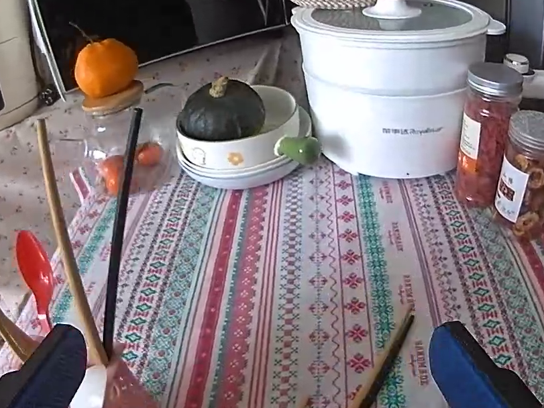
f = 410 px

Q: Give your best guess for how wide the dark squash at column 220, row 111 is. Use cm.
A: Probably around 9.8 cm.
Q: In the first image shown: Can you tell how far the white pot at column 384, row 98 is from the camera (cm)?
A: About 38.4 cm from the camera.
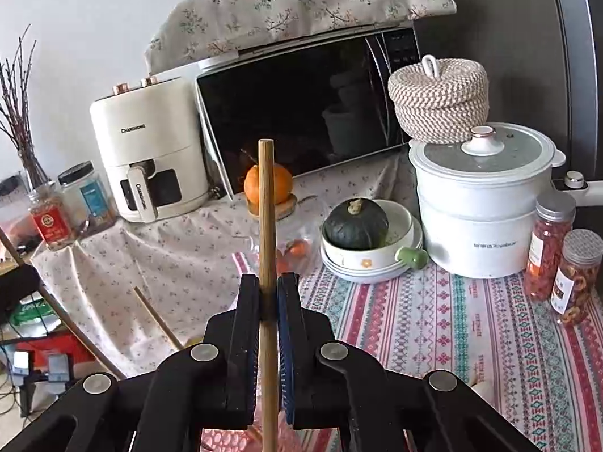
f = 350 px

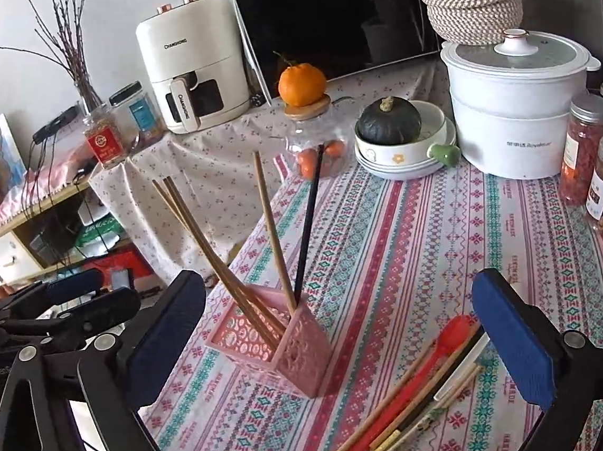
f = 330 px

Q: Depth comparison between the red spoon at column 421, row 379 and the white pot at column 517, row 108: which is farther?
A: That's the white pot.
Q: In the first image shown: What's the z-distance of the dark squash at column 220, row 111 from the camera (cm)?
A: About 45.0 cm from the camera.
